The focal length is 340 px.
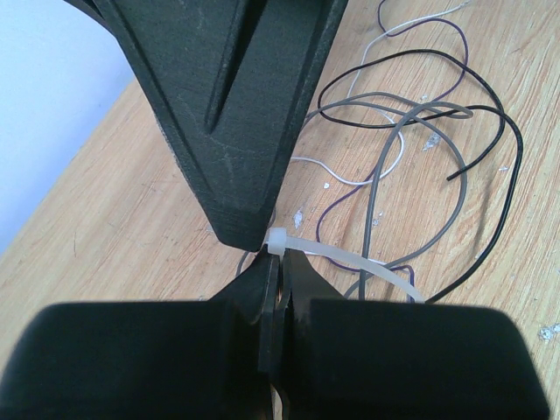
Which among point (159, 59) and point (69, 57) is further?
point (69, 57)

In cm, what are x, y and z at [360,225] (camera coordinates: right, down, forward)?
(5.8, 1.0, 24.6)

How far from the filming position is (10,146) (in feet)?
1.705

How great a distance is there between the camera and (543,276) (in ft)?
0.589

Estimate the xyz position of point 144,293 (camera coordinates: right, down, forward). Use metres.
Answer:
(-0.126, 0.077, 0.316)

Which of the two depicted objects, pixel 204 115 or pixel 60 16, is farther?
pixel 60 16

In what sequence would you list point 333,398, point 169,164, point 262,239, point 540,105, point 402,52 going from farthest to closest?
1. point 169,164
2. point 402,52
3. point 540,105
4. point 262,239
5. point 333,398

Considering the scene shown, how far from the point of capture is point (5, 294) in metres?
0.435

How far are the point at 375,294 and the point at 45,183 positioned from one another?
1.903 ft

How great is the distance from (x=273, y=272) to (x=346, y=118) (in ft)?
0.767

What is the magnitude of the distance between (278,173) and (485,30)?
28.4 cm

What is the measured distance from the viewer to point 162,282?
31.4cm

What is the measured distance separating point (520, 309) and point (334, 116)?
0.683 ft

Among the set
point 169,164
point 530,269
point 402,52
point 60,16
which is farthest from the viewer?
point 60,16

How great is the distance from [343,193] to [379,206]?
3.2 centimetres

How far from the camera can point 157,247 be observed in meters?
0.342

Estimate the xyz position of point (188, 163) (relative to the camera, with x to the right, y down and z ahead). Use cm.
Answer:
(-2.5, -1.3, 9.3)

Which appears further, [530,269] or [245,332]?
[530,269]

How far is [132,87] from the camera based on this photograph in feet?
1.868

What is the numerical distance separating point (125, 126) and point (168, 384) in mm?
549

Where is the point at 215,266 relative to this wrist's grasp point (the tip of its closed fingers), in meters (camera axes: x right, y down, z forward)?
(-0.049, 0.029, 0.143)

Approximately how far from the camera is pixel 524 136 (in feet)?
0.724

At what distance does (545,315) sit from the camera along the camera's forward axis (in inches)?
6.74

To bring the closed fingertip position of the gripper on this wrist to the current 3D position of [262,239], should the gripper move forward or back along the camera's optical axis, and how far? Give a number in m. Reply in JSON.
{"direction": "back", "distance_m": 0.045}

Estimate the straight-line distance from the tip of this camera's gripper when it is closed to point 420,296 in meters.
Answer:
0.110

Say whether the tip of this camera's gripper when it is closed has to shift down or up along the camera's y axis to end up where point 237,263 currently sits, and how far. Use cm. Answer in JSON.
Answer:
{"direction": "down", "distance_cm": 2.6}

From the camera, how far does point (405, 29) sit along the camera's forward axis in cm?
31.2
